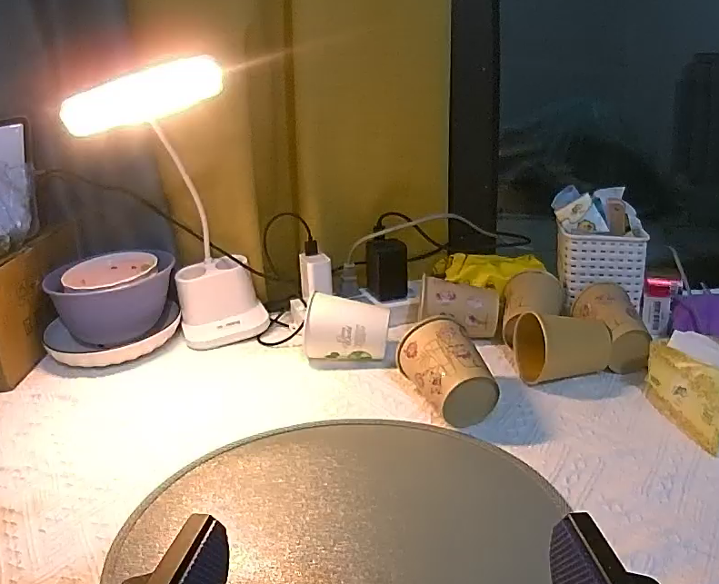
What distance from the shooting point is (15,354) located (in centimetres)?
54.9

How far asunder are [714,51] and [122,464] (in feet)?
3.194

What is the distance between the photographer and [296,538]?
33.9cm

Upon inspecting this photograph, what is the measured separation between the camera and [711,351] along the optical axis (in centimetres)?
40.4

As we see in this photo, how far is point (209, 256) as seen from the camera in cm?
66.7

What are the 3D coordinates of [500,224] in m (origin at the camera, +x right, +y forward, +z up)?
(0.190, 0.746, 0.095)

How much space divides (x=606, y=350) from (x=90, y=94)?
1.762ft

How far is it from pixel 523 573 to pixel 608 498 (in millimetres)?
101

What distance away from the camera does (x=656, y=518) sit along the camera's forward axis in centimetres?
32.6

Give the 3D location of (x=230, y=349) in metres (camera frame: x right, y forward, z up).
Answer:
(-0.146, 0.618, -0.062)

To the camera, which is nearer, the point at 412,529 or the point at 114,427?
the point at 412,529

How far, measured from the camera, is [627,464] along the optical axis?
1.266ft

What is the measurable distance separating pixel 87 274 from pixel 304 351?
0.983 ft

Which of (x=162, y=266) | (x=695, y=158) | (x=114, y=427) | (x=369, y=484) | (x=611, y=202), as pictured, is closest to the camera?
(x=369, y=484)

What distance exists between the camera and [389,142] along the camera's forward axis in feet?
2.089

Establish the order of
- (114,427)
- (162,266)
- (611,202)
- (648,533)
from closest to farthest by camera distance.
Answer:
(648,533) < (114,427) < (611,202) < (162,266)

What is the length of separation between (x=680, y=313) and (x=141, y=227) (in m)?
0.656

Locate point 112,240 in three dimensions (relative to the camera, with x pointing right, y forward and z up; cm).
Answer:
(-33.1, 70.2, 7.7)

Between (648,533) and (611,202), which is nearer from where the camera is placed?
(648,533)

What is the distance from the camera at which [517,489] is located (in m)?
0.370

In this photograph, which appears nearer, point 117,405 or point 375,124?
point 117,405

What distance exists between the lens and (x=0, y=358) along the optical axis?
0.516 meters

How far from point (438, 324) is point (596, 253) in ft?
0.742
